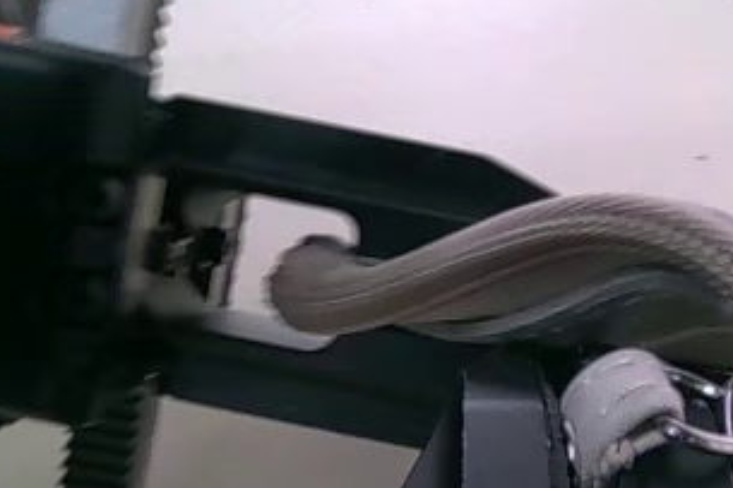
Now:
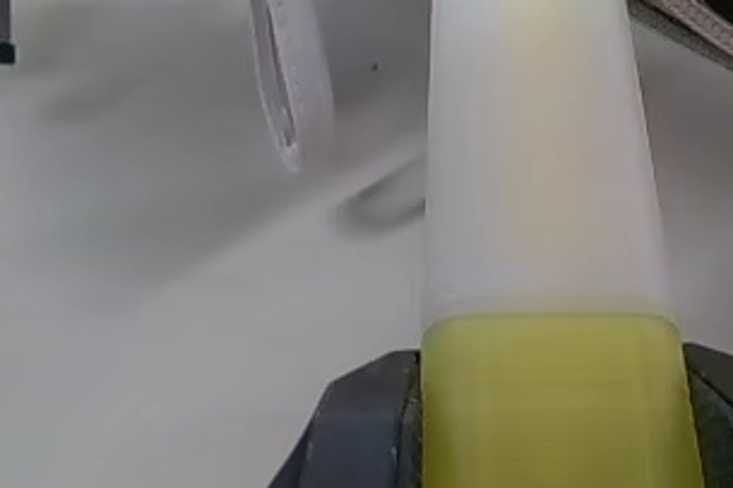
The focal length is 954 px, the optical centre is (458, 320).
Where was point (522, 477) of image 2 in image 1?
out of view
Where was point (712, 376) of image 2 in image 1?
on the gripper
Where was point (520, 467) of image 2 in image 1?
out of view
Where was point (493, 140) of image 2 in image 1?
out of view
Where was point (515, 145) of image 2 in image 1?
out of view
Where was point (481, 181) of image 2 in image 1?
out of view
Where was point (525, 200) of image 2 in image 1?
out of view
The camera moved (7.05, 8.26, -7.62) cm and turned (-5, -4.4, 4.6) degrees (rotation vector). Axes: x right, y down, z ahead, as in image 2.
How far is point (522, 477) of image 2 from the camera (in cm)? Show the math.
Same point in image 1: out of view, so can't triangulate
Depth by eye ≈ 8.0 cm
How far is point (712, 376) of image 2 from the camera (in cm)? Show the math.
Same point in image 1: it moves with the camera, so can't triangulate
Depth by eye ≈ 8.5 cm
